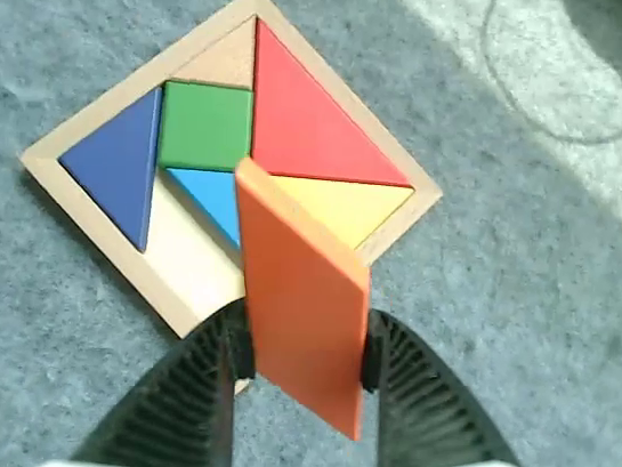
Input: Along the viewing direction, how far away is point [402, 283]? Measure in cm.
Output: 22.1 cm
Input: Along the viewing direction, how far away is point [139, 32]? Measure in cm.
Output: 22.1 cm
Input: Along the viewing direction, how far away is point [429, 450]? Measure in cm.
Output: 8.1 cm
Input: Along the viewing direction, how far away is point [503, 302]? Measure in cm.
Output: 22.6 cm
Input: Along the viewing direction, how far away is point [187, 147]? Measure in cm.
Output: 20.6 cm
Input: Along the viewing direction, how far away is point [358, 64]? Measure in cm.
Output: 23.2 cm
